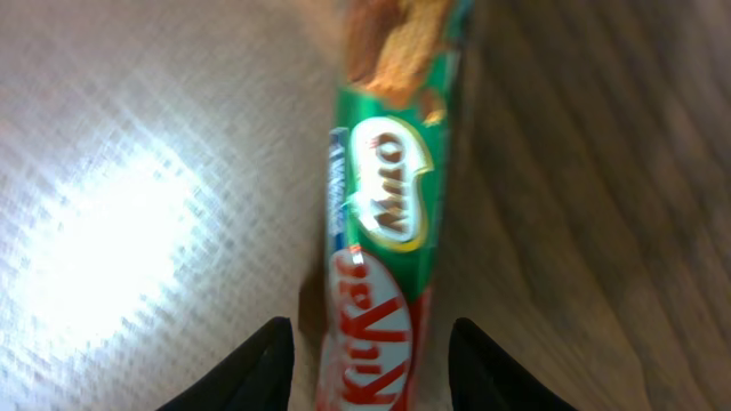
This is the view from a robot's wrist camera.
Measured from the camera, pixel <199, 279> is 0.10 meters away.
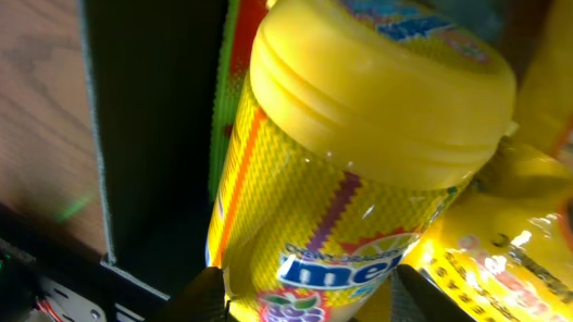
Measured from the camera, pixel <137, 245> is 0.12 meters away.
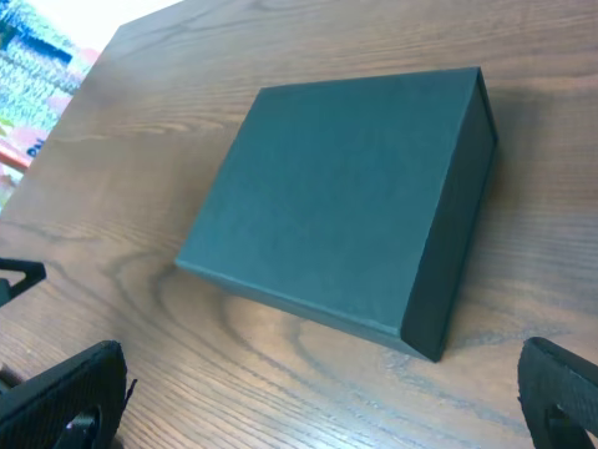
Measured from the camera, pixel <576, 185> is 0.27 meters away.
